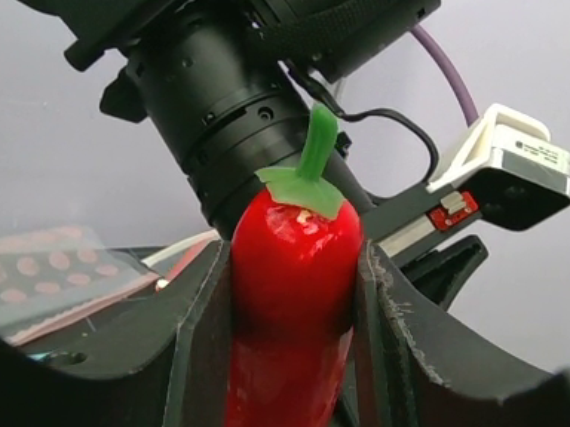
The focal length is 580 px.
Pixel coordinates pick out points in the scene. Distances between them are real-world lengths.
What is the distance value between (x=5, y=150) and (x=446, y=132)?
1.850 ft

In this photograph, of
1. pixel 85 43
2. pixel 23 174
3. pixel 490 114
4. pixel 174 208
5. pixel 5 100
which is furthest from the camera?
pixel 174 208

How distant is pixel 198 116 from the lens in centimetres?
21.3

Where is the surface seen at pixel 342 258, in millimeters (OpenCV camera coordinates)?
(13, 10, 127)

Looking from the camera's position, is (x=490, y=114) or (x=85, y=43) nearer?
(x=85, y=43)

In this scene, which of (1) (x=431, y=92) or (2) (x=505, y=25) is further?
(1) (x=431, y=92)

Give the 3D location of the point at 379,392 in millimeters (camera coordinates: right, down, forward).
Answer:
(14, 27, 88)

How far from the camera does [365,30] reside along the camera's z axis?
207 mm

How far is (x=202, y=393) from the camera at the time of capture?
9.7cm

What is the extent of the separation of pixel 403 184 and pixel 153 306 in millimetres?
774

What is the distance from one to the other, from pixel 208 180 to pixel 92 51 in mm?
61

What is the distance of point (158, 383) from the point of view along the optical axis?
75 mm

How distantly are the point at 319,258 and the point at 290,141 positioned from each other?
3.64 inches

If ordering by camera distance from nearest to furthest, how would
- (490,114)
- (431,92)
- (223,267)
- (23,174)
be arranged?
(223,267) < (490,114) < (23,174) < (431,92)

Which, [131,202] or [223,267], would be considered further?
[131,202]

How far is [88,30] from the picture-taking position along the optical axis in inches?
7.85

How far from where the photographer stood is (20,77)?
673 mm

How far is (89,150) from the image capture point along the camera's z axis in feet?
2.500

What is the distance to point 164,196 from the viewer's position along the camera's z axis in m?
0.860

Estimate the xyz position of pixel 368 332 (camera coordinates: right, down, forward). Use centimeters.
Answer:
(1.4, 2.1, 10.1)

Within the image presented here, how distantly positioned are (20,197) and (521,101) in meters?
0.637

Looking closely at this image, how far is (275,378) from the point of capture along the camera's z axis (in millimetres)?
139

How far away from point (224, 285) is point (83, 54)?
12.1 cm
